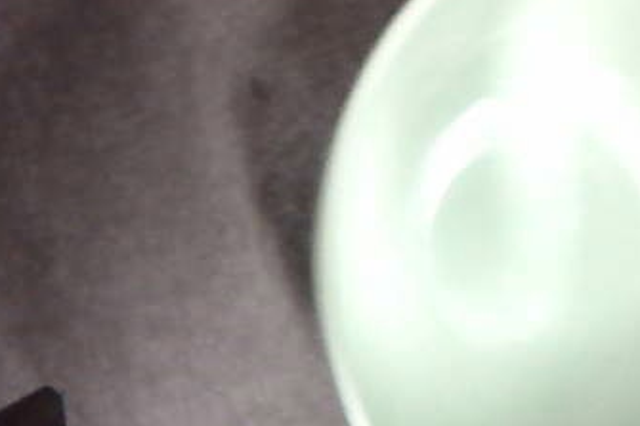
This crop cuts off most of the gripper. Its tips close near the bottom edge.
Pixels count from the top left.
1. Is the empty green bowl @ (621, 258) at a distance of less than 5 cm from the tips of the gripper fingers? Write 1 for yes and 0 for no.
0
